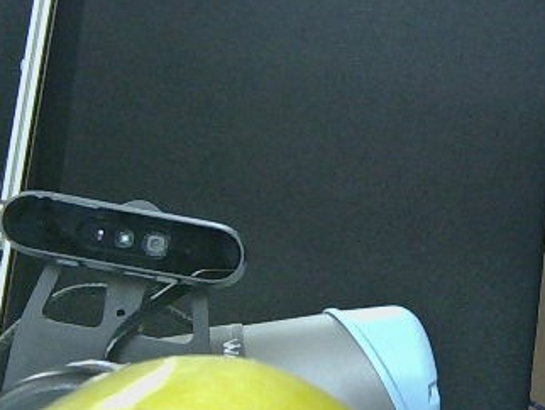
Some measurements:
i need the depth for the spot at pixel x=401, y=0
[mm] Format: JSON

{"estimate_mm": 1388}

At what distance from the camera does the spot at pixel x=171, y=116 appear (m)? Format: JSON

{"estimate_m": 1.398}

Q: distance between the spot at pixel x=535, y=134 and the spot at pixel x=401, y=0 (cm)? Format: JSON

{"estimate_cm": 33.6}

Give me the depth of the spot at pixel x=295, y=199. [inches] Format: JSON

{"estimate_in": 53.8}

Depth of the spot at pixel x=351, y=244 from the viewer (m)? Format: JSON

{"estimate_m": 1.351}

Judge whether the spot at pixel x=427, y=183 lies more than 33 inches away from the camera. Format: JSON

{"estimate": true}

